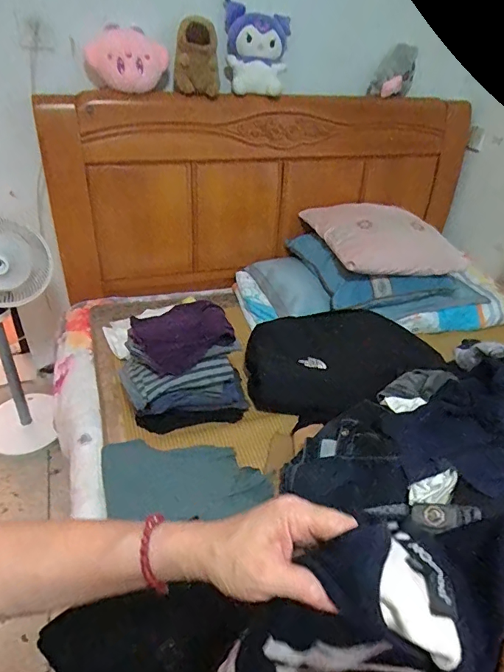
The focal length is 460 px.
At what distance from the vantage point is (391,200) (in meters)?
1.719

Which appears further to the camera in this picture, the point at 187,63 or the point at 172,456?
the point at 187,63

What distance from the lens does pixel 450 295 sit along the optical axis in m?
1.531

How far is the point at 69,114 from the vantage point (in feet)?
3.921

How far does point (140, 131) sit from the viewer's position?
132.3cm

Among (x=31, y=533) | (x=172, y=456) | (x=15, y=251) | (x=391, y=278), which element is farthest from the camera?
(x=391, y=278)

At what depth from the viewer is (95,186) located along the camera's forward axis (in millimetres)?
1431

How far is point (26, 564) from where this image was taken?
321 mm

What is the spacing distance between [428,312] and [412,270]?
7.48 inches

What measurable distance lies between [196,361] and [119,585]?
2.451 ft

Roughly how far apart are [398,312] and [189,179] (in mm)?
816

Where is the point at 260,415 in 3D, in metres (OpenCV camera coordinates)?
(0.022, 0.208, 1.196)

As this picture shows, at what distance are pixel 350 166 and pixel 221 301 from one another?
2.181 feet

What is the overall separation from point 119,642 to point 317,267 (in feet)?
3.730

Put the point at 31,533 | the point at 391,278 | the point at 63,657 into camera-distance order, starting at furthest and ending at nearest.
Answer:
the point at 391,278 > the point at 63,657 > the point at 31,533

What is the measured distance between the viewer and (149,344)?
1082mm

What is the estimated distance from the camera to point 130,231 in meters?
1.613

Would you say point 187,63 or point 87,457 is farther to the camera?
point 187,63

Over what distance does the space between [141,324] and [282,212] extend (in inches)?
31.19

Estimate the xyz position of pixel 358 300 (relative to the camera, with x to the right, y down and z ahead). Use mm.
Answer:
(335, -112, 1434)

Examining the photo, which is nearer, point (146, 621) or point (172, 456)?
point (146, 621)

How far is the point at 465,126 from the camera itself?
163.5 centimetres

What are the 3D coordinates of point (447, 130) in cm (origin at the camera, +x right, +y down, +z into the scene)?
(69.3, -72.7, 161.6)
